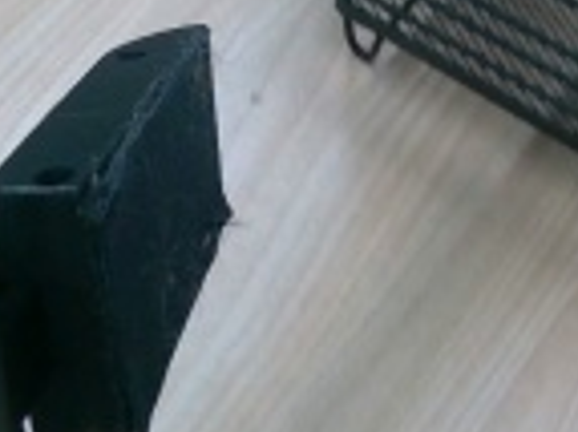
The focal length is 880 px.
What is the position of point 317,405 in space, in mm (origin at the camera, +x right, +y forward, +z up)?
(8, 220, -46)

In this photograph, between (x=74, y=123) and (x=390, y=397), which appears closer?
(x=74, y=123)

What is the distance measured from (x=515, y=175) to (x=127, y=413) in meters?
0.184

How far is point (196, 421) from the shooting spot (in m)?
0.219

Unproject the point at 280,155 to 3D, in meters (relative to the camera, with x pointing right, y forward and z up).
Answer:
(-0.001, 0.254, 0.018)

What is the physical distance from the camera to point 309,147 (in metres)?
0.255

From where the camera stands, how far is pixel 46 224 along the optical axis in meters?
0.078

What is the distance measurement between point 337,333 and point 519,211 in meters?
0.063

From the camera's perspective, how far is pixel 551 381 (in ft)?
0.726

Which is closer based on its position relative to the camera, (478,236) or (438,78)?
(478,236)

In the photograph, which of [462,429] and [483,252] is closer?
[462,429]

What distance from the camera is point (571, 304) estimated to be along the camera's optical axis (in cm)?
23.1

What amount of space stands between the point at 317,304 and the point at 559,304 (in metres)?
0.065

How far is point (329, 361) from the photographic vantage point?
8.88 inches

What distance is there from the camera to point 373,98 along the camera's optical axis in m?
0.263

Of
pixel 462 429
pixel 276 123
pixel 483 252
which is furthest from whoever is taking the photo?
pixel 276 123

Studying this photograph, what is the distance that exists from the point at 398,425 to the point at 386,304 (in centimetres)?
3.1

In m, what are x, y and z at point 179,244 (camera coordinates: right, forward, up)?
(-0.011, 0.099, -0.003)

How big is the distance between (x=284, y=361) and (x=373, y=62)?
3.86 inches

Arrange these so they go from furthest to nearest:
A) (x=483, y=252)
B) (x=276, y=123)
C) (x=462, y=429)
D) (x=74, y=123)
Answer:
(x=276, y=123)
(x=483, y=252)
(x=462, y=429)
(x=74, y=123)

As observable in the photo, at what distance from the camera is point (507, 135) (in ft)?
0.841

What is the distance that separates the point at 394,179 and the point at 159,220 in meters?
0.164

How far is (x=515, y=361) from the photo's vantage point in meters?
0.224
